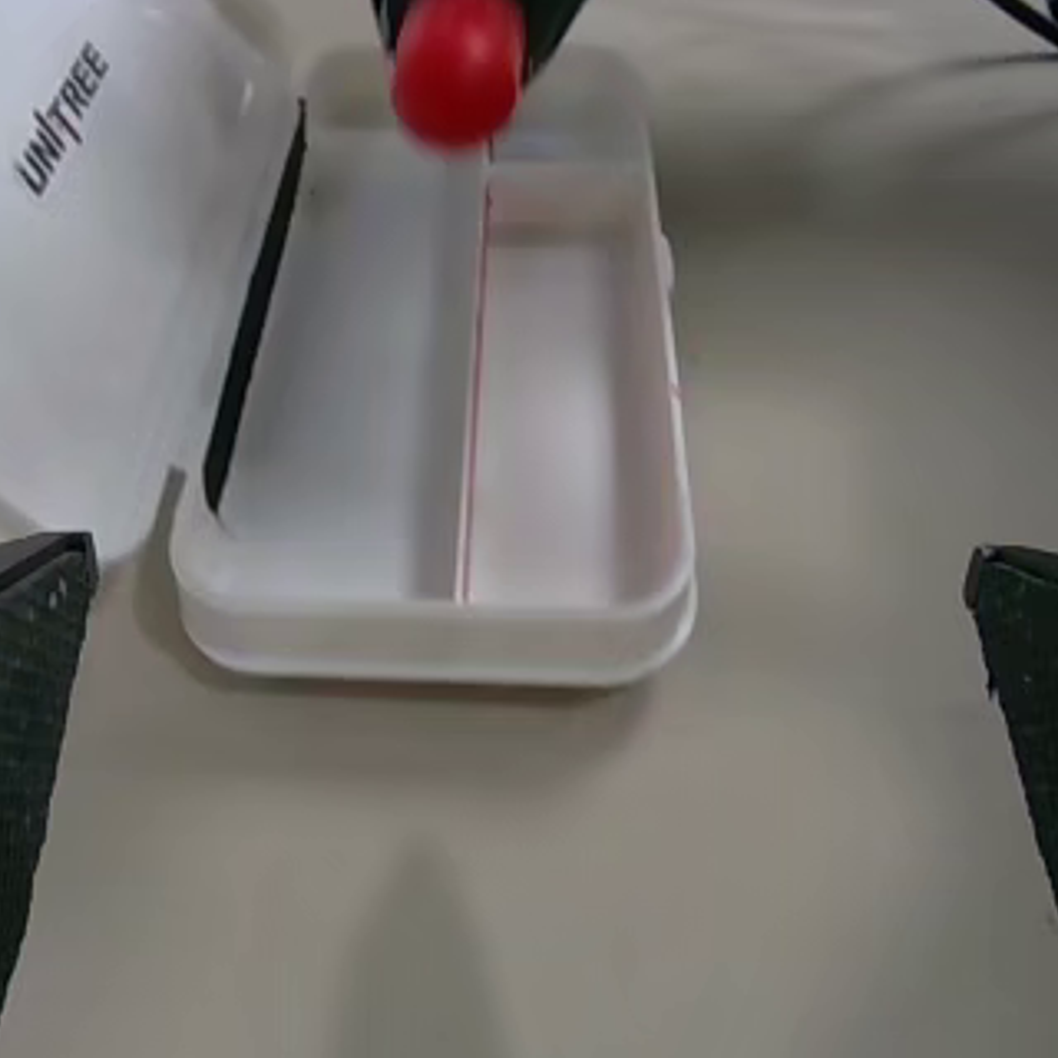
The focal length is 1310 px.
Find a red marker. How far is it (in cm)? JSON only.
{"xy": [461, 38], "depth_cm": 20.6}
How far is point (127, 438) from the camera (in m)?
0.230
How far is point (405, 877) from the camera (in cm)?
18.7
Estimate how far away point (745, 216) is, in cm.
30.2
